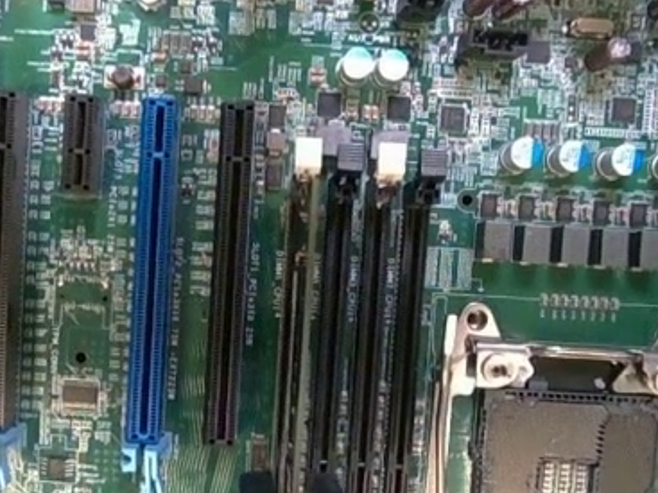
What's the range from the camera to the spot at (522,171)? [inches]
It's 7.6in away.
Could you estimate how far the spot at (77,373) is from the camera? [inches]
I'd say 7.2in.
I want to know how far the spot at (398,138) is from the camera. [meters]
Approximately 0.187m.
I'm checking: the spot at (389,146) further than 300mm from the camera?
No
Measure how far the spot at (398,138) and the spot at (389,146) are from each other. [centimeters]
Looks like 1.1cm.
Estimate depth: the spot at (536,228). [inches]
Maybe 7.7in.
